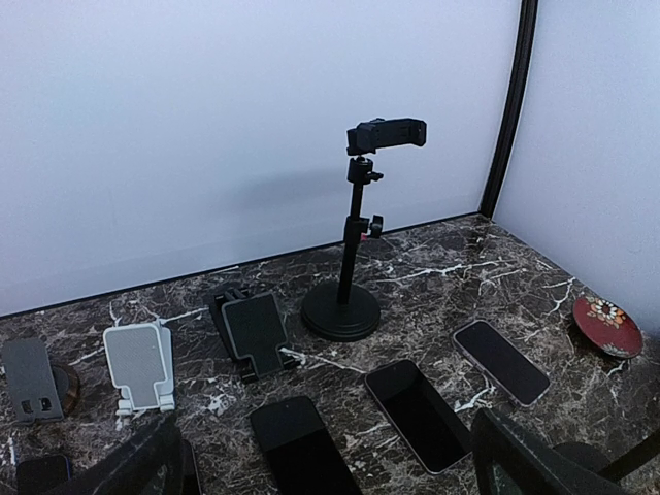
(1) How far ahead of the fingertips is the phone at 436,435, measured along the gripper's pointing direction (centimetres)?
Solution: 15.9
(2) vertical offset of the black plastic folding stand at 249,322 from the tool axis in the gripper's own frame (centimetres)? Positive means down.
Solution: +15.1
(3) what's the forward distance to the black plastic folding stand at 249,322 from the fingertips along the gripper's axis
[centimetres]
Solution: 26.5
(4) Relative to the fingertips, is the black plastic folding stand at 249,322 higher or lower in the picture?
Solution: higher
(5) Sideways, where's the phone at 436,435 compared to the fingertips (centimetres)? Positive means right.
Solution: +12.0
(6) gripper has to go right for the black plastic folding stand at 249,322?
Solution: nope
